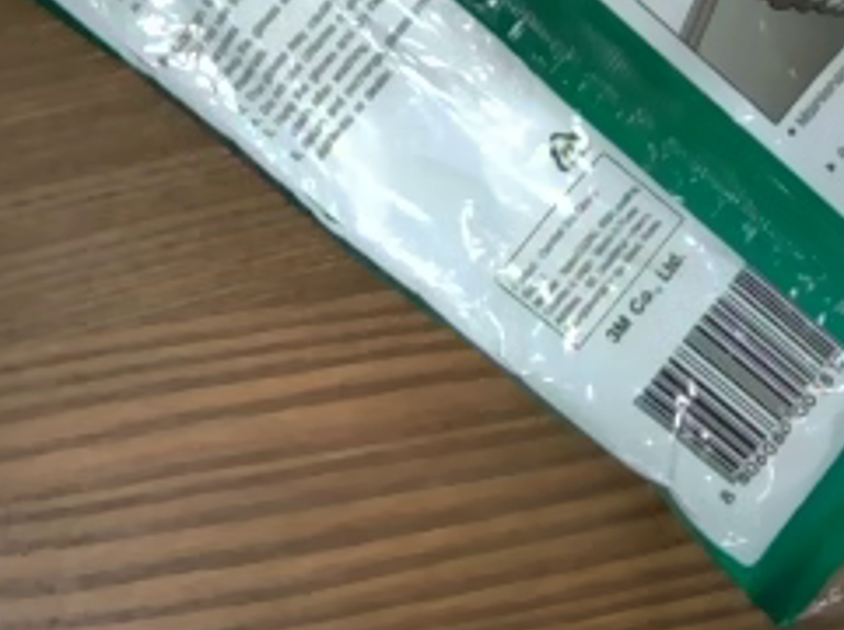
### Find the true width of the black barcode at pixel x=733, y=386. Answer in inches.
~1.4 in

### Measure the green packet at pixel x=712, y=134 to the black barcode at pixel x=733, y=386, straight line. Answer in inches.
~2.0 in

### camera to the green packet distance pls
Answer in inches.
~8.8 in

